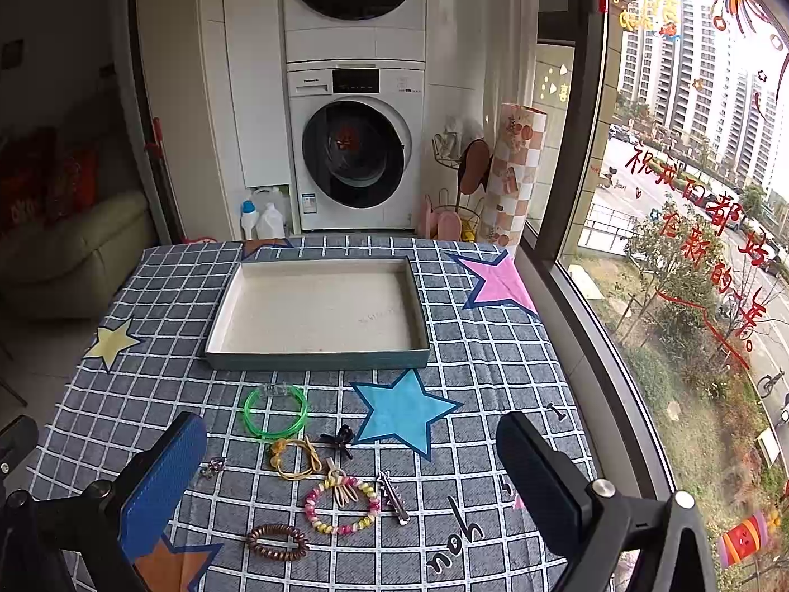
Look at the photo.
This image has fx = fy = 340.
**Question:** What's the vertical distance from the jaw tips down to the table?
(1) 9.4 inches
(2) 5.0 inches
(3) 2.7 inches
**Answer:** (1) 9.4 inches

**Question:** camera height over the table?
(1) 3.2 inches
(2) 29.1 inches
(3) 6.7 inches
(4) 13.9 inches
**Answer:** (4) 13.9 inches

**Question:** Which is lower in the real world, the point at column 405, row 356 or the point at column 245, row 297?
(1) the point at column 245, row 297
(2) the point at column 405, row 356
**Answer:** (1) the point at column 245, row 297

